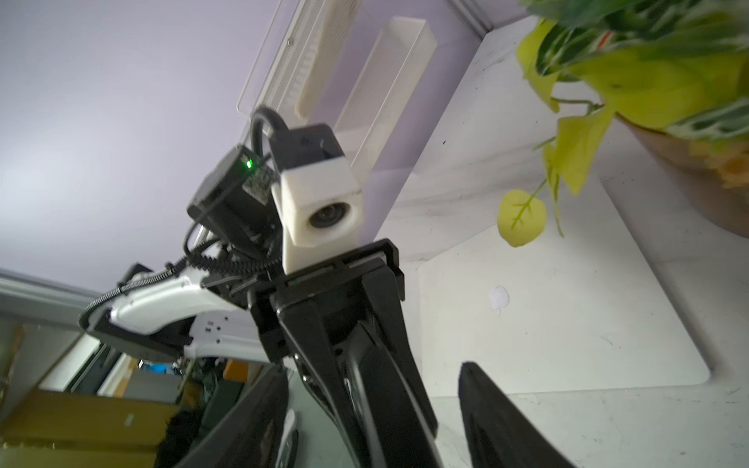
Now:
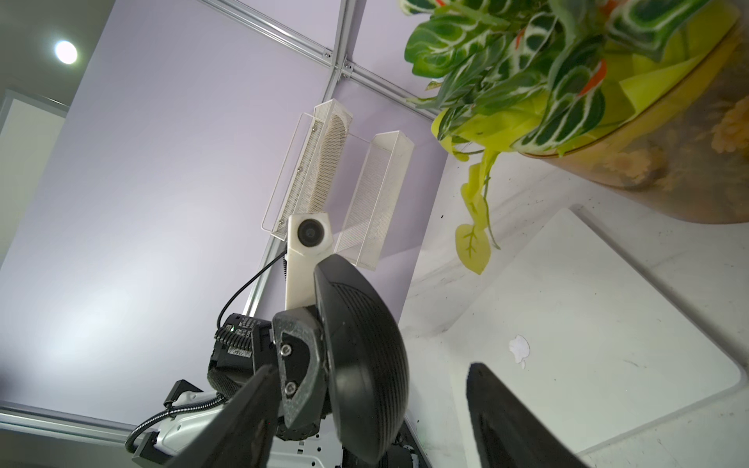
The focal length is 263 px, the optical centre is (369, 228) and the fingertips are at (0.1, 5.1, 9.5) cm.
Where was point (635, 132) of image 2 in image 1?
out of view
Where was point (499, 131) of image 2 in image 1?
[644, 90]
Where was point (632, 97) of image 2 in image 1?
out of view
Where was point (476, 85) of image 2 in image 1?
[633, 5]
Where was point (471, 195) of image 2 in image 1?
[559, 161]
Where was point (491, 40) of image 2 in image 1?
out of view
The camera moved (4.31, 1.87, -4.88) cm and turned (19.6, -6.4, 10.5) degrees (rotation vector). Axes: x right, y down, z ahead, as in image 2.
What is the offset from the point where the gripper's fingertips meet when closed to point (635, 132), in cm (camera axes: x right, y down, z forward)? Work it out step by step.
In image 1: out of view, so can't triangulate
Depth by eye: about 16.0 cm
Right of the camera: about 16.2 cm
Down from the camera: about -5.5 cm
From the fingertips = (right, down, depth) - fingertips = (16.2, -5.5, 16.0) - (0.1, 5.1, 9.5) = (16.1, -10.6, 6.5) cm
Between the fingers? no
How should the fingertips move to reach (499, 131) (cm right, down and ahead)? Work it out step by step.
In image 1: (644, 90)
Lens distortion: small
Without the rotation = (644, 90) rotated by (-19.6, 6.4, -10.5) degrees = (643, 134)
Shift in x = 643 - 499 = 144 px
Pixels from centre = 643 - 369 = 274 px
Depth = (focal length * move right - pixels from centre * move ahead) / shift = (263 * 4.31 - 274 * (-4.88)) / 144 = (1133.53 - (-1337.12)) / 144 = 2470.65 / 144 = 17.2 cm
Right of the camera: about 8.5 cm
Down from the camera: about -5.9 cm
From the fingertips = (right, down, depth) - fingertips = (8.5, -5.9, 17.2) - (0.1, 5.1, 9.5) = (8.4, -11.0, 7.7) cm
Between the fingers? no
